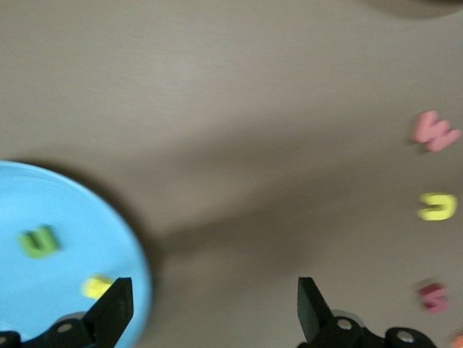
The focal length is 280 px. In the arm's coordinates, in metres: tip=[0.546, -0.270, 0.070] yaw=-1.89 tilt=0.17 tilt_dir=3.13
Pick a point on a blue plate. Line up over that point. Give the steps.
Blue plate: at (40, 289)
Going straight down, the gripper lands at: (216, 228)
Gap right in the picture ~ -0.151 m
Gap up in the picture ~ -0.048 m
Picture right, in the arm's axes = (cos(yaw), sin(yaw)) = (cos(-1.89), sin(-1.89)) = (-0.314, -0.949)
Picture up, in the arm's axes = (-sin(yaw), cos(yaw)) = (0.949, -0.314)
Move = gap right * picture right + gap up * picture up = -0.151 * (-0.314, -0.949) + (-0.048) * (0.949, -0.314) = (0.002, 0.158) m
New position = tip + move = (0.546, -0.270) + (0.002, 0.158) = (0.548, -0.112) m
Length of the move = sqrt(0.002**2 + 0.158**2) = 0.158 m
Lined up before moving (within 0.02 m)? 0.158 >= 0.02, so no
